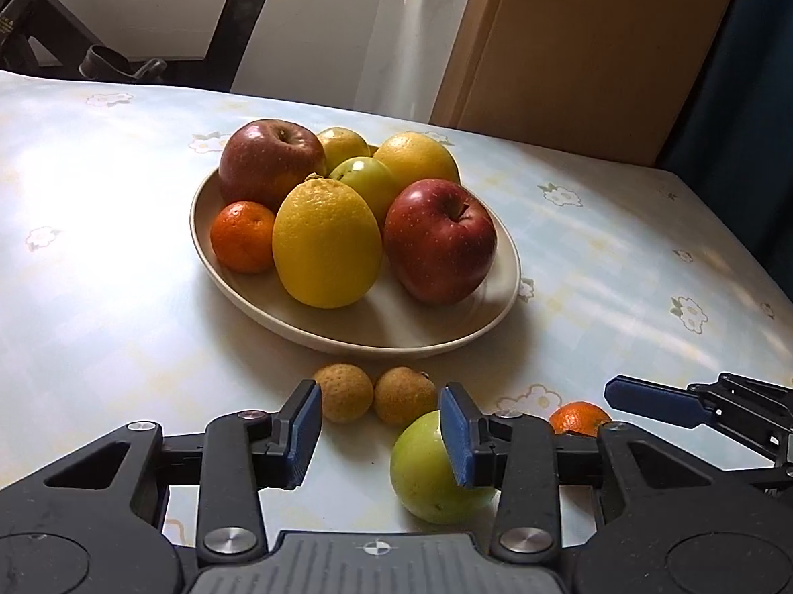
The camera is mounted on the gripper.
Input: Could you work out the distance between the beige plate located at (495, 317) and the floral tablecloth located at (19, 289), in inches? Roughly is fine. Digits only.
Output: 10
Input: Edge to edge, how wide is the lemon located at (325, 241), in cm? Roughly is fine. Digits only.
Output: 5
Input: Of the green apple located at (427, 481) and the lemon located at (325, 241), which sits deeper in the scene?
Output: lemon
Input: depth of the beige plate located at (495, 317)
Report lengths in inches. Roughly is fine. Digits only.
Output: 10
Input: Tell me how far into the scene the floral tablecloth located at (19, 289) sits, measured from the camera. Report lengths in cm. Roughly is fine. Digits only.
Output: 22
